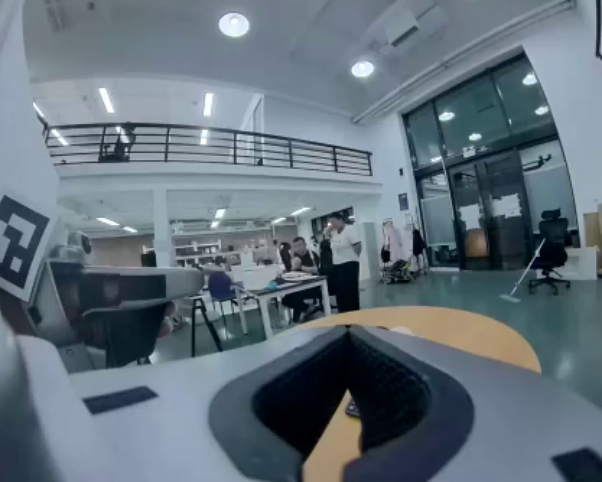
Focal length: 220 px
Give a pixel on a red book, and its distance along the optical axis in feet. I can't spot any red book.
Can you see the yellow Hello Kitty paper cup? nope
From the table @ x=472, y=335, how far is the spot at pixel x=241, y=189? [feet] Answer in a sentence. The segment joining the table @ x=472, y=335 and the spot at pixel x=241, y=189 has a length of 13.1 feet.
